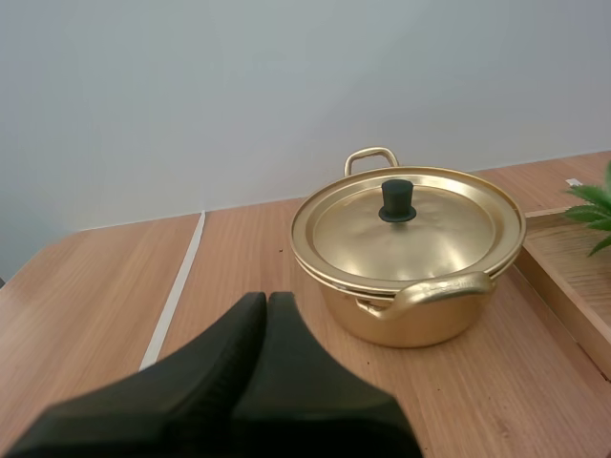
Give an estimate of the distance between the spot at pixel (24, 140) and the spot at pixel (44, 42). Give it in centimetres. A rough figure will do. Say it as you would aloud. twelve centimetres
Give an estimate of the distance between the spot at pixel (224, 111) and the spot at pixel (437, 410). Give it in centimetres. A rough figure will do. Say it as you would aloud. thirty-seven centimetres
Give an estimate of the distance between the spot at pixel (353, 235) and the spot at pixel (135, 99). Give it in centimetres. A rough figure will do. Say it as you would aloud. thirty-two centimetres
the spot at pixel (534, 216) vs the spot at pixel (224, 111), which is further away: the spot at pixel (224, 111)
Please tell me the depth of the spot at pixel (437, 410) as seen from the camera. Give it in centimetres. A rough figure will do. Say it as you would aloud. twenty-three centimetres
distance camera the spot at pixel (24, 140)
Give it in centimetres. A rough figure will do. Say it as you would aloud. forty-four centimetres
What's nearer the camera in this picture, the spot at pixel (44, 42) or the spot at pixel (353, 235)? the spot at pixel (353, 235)
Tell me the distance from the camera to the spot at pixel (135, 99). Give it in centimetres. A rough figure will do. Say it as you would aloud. forty-two centimetres
